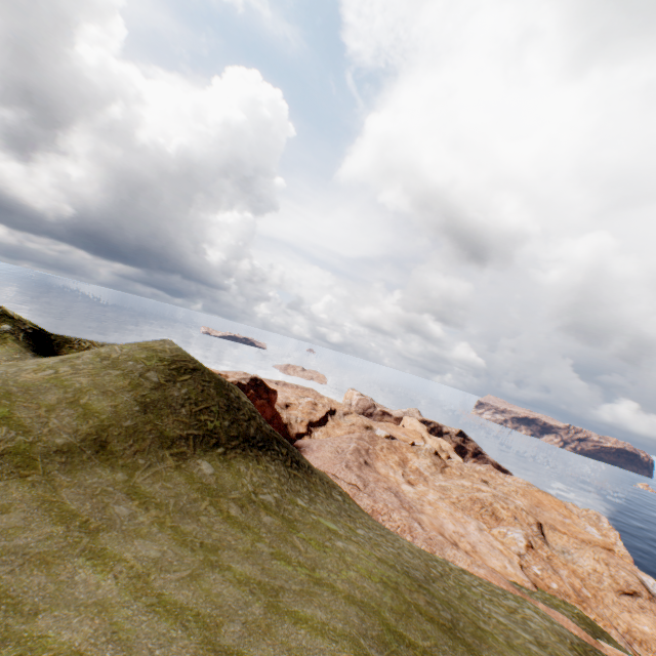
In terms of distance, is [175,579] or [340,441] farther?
[340,441]

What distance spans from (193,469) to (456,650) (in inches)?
557

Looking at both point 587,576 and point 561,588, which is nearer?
point 561,588

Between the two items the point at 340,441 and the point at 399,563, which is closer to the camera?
the point at 399,563

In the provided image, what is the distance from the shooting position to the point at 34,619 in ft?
24.3

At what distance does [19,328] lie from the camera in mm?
33719

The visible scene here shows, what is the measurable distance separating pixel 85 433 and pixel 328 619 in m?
13.9

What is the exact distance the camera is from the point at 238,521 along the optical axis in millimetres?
15820

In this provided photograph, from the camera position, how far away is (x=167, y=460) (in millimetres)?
17453

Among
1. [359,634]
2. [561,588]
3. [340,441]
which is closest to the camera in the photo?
[359,634]

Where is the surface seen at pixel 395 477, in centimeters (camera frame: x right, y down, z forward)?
(900, 1999, 4397)

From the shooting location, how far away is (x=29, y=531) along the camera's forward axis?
1052cm

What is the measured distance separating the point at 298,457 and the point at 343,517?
24.3ft

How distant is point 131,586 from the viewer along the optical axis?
9508 mm

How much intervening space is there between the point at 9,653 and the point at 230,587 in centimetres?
589

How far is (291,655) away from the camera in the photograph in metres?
8.40

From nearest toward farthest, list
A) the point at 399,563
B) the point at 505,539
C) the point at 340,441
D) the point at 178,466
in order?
the point at 178,466
the point at 399,563
the point at 505,539
the point at 340,441

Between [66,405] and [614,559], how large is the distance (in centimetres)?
5186

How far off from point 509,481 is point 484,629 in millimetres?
51801

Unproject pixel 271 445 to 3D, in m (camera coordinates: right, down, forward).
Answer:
(-4.50, 9.29, 25.97)

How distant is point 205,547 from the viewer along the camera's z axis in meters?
12.8

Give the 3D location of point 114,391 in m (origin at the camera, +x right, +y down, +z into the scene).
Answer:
(-12.72, 3.75, 19.52)

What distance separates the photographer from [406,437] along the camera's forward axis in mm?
75625
